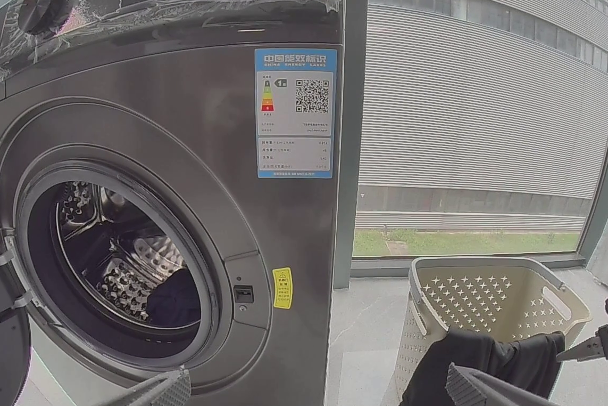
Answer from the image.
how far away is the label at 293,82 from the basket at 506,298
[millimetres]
About 756 mm, straight-line.
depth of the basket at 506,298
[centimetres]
I'd say 64.4 cm.
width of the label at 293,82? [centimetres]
About 6.6 cm, judging by the image.
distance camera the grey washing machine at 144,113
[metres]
Maybe 0.215 m.
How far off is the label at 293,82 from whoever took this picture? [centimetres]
Depth: 20.7 cm.
